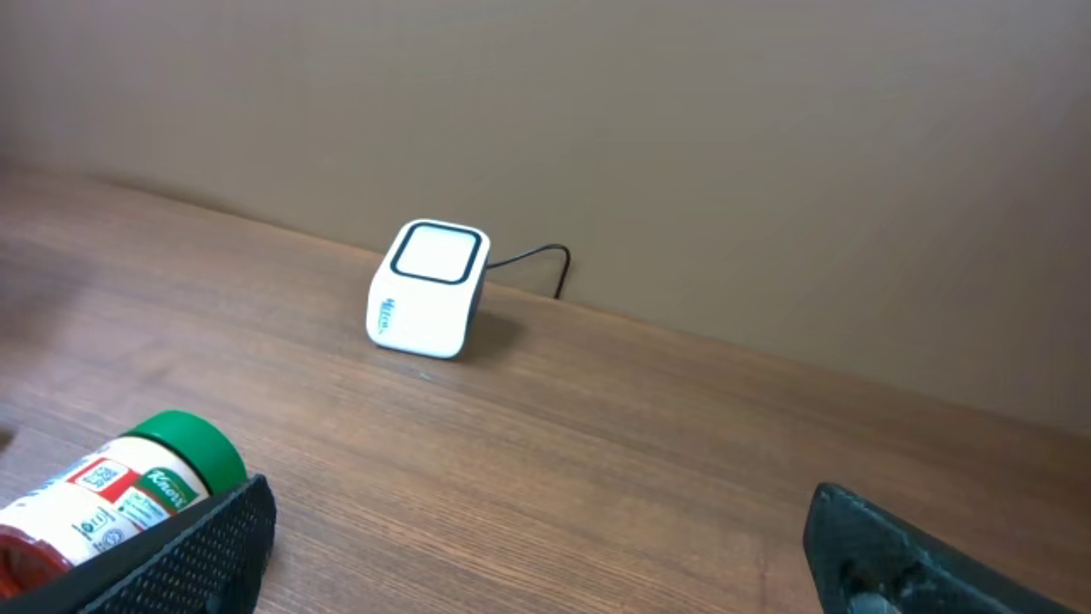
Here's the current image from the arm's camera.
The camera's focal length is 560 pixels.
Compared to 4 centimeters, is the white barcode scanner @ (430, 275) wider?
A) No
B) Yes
B)
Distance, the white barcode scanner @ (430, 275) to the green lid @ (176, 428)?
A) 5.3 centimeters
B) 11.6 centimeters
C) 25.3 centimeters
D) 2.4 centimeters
C)
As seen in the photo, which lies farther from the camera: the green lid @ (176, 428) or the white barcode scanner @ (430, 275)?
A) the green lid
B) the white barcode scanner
B)
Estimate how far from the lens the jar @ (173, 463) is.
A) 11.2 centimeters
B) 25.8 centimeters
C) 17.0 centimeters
B)
